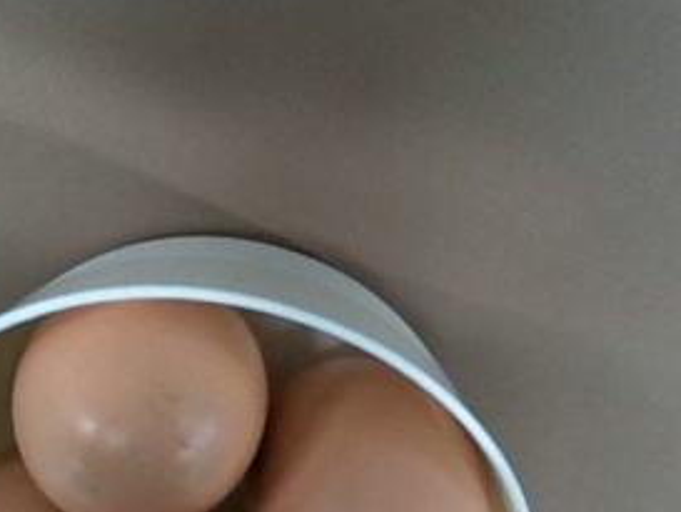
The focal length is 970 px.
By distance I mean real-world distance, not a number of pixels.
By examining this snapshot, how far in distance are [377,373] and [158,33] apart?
6.9cm

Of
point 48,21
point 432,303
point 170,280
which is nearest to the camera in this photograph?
point 170,280

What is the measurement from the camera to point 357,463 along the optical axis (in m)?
0.154

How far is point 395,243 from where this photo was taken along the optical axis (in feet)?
0.603

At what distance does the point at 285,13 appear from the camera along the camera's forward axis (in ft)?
0.547

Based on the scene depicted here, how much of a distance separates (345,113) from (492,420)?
0.233 feet

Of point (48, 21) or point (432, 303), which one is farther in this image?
point (432, 303)

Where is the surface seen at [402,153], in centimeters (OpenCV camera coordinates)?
(1.1, -1.7, 17.7)

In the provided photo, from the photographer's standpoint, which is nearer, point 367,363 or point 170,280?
point 170,280

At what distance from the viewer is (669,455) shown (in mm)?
204

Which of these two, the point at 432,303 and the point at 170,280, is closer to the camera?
the point at 170,280

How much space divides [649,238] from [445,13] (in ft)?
0.184

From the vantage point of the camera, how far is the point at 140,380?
141mm

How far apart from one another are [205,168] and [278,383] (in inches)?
1.62

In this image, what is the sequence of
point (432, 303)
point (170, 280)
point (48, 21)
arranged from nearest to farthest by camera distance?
point (170, 280), point (48, 21), point (432, 303)

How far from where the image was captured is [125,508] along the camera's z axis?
0.473 ft

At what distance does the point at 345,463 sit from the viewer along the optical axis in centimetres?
15.4

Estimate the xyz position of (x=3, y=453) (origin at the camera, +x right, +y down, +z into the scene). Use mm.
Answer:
(-64, 37, 177)

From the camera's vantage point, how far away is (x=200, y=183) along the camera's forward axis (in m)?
0.179

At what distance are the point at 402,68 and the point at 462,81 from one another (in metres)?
0.010

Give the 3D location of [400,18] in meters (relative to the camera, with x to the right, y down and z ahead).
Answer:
(0.009, -0.038, 0.167)

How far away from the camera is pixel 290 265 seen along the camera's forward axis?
166 millimetres
